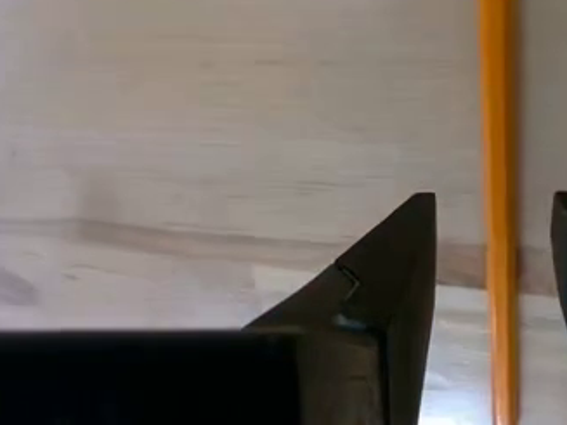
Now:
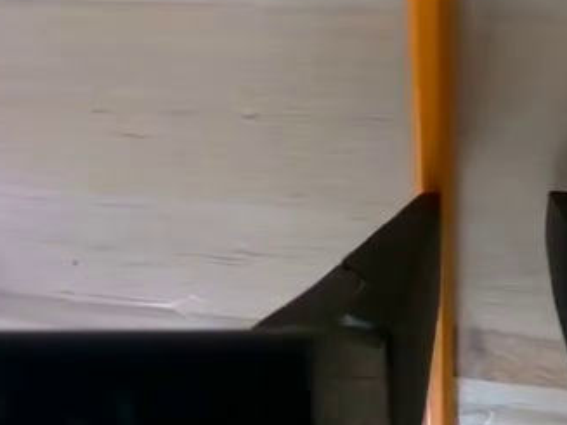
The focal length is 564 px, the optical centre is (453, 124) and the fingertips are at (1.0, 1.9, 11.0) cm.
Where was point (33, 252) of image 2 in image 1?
[144, 189]
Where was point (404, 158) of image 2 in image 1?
[468, 96]
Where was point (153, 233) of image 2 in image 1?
[244, 169]
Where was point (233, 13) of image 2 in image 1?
out of view
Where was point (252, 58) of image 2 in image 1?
[332, 13]
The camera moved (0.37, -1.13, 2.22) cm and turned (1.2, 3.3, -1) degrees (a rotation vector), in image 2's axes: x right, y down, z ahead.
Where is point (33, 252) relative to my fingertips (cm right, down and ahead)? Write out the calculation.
Match in image 1: (144, 189)
Lens distortion: small
With the camera's turn undone = (144, 189) rotated by (-1.2, -3.3, 1) degrees = (98, 198)
Disparity in x = 98 - 33 = 65 px
Pixels from centre = 98 - 453 = -355 px
Depth = (focal length * move right - pixels from centre * move ahead) / disparity = (564 * 0.37 - (-355) * 2.22) / 65 = (208.68 - (-788.1)) / 65 = 996.78 / 65 = 15.3 cm
Right of the camera = (x - centre x) * depth / focal length = (33 - 453) * 15.3 / 564 = -11.4 cm
Down from the camera = (y - centre y) * depth / focal length = (252 - 124) * 15.3 / 564 = 3.5 cm
From the fingertips = (right, down, depth) - fingertips = (-11.4, 3.5, 15.3) - (1.0, 1.9, 11.0) = (-12.4, 1.6, 4.3) cm
If I closed now, would that point be between the fingertips? no
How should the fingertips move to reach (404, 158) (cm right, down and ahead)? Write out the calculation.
Match in image 1: (468, 96)
Lens distortion: small
With the camera's turn undone = (468, 96) rotated by (-1.2, -3.3, 1) degrees = (436, 108)
Disparity in y = 108 - 158 = -50 px
Pixels from centre = 108 - 124 = -16 px
Depth = (focal length * move down - pixels from centre * move ahead) / disparity = (564 * (-1.13) - (-16) * 2.22) / (-50) = (-637.32 - (-35.52)) / (-50) = -601.8 / (-50) = 12.0 cm
Right of the camera = (x - centre x) * depth / focal length = (404 - 453) * 12.0 / 564 = -1.0 cm
Down from the camera = (y - centre y) * depth / focal length = (158 - 124) * 12.0 / 564 = 0.7 cm
From the fingertips = (right, down, depth) - fingertips = (-1.0, 0.7, 12.0) - (1.0, 1.9, 11.0) = (-2.0, -1.2, 1.0) cm
If I closed now, would that point be between the fingertips? maybe
